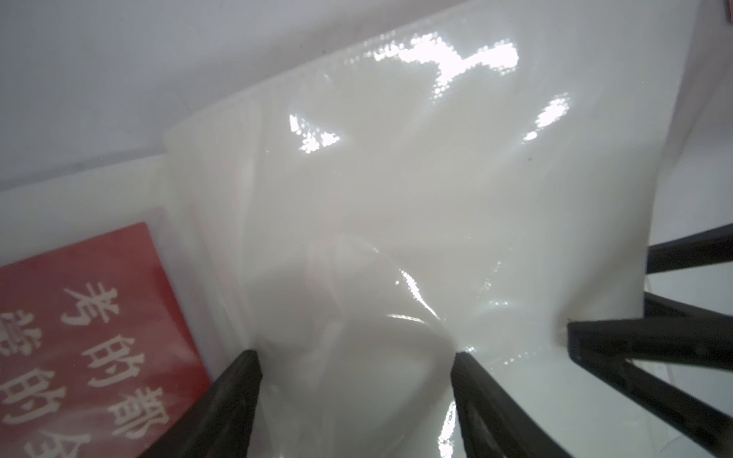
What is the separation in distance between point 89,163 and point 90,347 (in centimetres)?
5.9

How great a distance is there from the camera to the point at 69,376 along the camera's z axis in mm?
83

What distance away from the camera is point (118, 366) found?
0.086m

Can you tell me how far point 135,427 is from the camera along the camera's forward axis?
0.286 ft

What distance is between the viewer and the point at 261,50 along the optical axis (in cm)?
10.2

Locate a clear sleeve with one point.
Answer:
(396, 199)

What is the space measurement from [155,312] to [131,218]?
0.032 m

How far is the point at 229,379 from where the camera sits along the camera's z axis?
0.258ft

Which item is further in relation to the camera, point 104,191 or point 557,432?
point 557,432

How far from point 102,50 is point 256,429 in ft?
0.490

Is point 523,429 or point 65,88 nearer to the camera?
point 523,429

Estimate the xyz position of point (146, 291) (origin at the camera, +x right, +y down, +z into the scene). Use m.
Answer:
(-0.075, 0.022, 0.089)

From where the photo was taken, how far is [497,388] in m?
0.075

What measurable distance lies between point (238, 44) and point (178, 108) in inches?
1.29

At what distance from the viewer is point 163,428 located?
9.0 cm

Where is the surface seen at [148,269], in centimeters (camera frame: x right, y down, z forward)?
(-7.4, 1.5, 8.9)

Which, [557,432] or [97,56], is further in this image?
[557,432]

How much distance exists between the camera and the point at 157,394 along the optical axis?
0.292 feet
